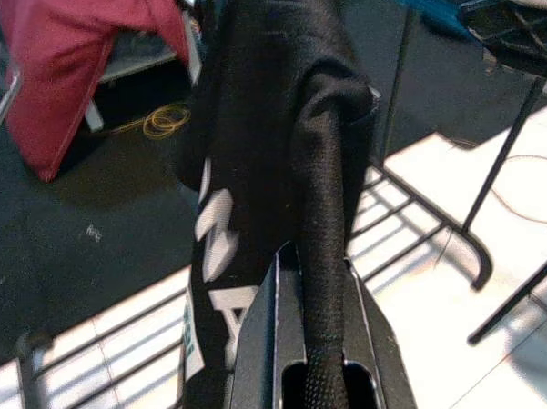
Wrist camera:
[request] farther from camera: point [407, 388] or point [62, 59]? Return JSON.
[reply] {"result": "point [62, 59]"}
[request] Depth of point [48, 384] from the viewer in centimetres? Return JSON.
[reply] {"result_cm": 80.7}
[request] How far into the scene is point [92, 24], counting from the camera in centimetres? Return JSON.
[reply] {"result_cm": 107.7}
[request] Estimate depth: point [343, 354]. I need it in centimetres. Return JSON.
[reply] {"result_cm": 6.6}
[request] What's the camera's distance to point [68, 14] in centimetres? Return JSON.
[reply] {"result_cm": 106.3}
[request] Depth estimate for point [328, 361], please. I need it in centimetres. Return JSON.
[reply] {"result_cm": 6.5}
[request] What's the spatial distance between point [62, 59] and point [48, 384] in centimetres? Return JSON.
[reply] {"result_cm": 86.3}
